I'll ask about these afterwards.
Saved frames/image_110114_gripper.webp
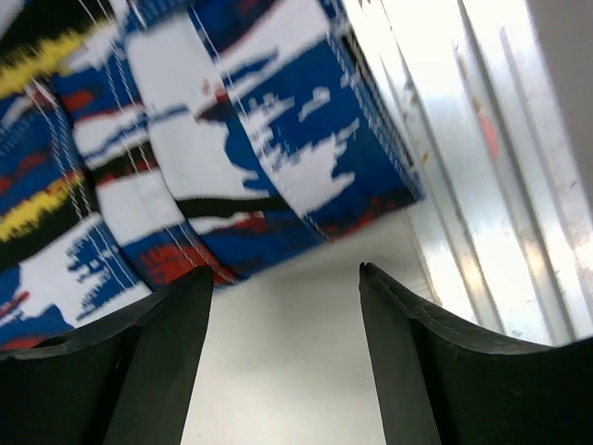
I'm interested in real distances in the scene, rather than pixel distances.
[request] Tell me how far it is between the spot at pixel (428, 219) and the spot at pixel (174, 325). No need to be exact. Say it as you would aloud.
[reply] twelve centimetres
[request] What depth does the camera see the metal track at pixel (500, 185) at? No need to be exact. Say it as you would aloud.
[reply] sixteen centimetres
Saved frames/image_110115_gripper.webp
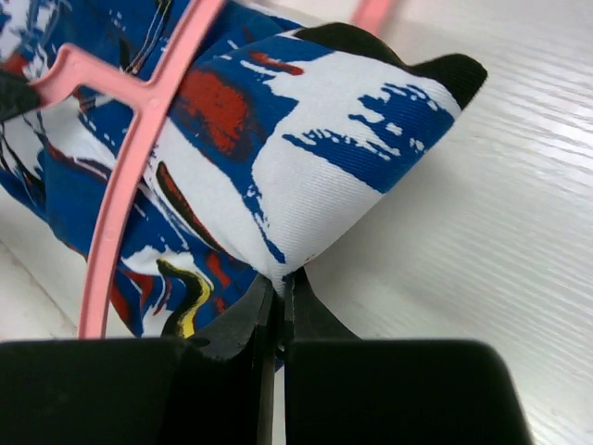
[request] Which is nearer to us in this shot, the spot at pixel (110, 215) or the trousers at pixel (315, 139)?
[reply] the trousers at pixel (315, 139)
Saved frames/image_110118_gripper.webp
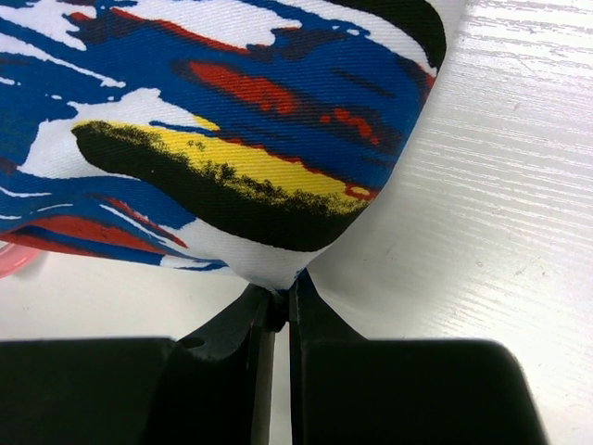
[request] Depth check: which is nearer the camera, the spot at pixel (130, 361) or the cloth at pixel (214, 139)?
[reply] the spot at pixel (130, 361)
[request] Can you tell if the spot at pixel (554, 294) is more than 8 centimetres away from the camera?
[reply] yes
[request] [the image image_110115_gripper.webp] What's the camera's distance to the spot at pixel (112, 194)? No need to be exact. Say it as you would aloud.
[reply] twenty-two centimetres
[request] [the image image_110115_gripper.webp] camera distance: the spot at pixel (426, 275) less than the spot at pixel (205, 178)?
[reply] no
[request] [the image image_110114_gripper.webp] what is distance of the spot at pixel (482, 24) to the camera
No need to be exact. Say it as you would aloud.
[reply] fifteen centimetres
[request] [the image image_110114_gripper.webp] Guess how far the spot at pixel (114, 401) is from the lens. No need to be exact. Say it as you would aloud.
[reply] seven centimetres
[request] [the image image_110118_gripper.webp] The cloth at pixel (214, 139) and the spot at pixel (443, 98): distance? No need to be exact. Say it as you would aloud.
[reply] eight centimetres
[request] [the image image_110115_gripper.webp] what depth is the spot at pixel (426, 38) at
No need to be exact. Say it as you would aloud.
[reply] nineteen centimetres
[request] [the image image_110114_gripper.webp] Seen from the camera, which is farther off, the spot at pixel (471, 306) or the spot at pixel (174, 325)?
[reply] the spot at pixel (471, 306)
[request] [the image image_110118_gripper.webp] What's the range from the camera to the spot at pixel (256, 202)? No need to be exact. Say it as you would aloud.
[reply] eleven centimetres
